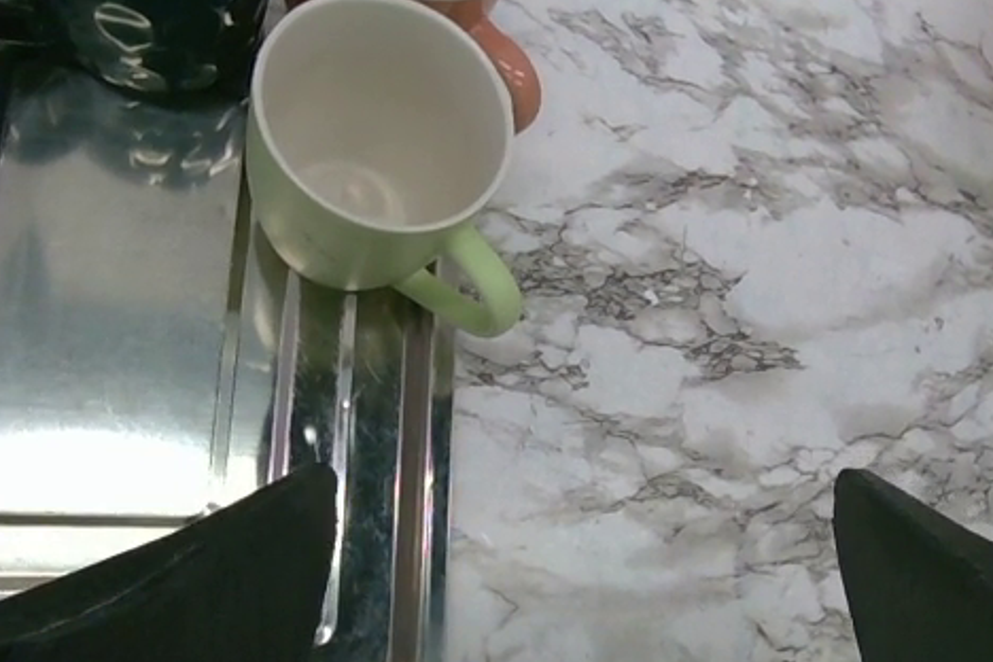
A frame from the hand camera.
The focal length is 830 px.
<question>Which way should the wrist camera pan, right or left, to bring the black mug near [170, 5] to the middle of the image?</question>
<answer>Left.</answer>
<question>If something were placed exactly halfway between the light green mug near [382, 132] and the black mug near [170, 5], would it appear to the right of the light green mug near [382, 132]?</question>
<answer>No.</answer>
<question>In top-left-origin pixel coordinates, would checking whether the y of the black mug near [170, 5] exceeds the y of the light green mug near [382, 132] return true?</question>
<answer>No.</answer>
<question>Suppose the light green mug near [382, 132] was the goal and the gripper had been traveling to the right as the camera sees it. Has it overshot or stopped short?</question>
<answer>Overshot.</answer>
